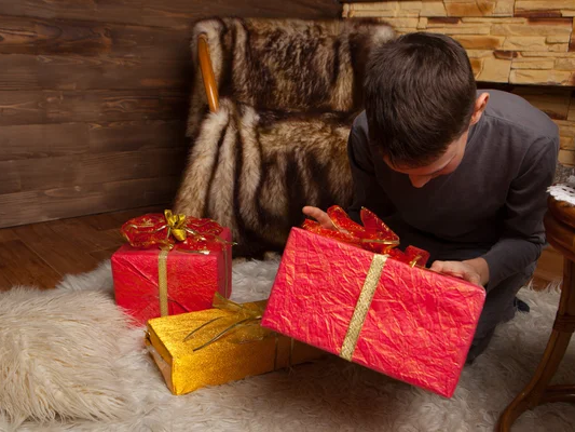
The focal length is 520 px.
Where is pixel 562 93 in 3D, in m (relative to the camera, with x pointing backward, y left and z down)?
(-2.17, -1.16, -0.52)

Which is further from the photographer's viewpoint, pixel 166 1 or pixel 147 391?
pixel 166 1

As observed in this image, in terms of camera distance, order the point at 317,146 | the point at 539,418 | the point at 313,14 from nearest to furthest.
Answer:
the point at 539,418 → the point at 317,146 → the point at 313,14

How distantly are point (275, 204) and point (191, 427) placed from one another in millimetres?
899

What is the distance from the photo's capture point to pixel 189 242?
1254mm

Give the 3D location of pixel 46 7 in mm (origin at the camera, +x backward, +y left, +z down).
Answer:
(-1809, 838, -727)

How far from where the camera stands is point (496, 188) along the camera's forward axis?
3.36 ft

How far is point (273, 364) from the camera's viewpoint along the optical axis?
1105mm

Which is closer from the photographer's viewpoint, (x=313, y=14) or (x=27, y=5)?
(x=27, y=5)

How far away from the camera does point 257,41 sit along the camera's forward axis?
6.04 ft

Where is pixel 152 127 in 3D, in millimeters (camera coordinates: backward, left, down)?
(-2201, 573, -373)

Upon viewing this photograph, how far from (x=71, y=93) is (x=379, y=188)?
4.27ft

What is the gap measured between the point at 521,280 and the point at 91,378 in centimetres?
94

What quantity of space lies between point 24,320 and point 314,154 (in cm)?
99

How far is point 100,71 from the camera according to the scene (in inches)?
78.2

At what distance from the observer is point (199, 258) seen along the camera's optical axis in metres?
1.20

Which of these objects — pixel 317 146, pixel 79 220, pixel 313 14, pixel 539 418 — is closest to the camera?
pixel 539 418

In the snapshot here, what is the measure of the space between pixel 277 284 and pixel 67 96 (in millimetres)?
1505

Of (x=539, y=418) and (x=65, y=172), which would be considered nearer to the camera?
(x=539, y=418)

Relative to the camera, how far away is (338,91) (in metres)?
1.87

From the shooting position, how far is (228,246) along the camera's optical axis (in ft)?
4.34

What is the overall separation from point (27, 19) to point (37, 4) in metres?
0.06

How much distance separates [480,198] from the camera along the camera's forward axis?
3.42 ft
